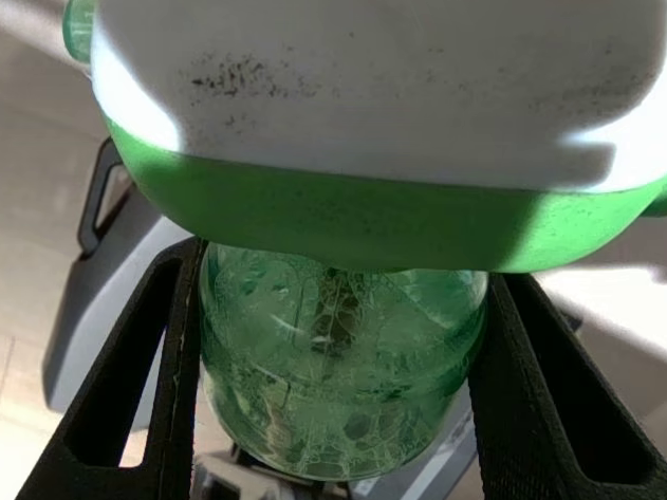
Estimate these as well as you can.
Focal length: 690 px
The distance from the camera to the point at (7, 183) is 90.5 cm.
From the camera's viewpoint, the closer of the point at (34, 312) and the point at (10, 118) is the point at (10, 118).
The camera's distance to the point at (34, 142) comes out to 87.9 cm.
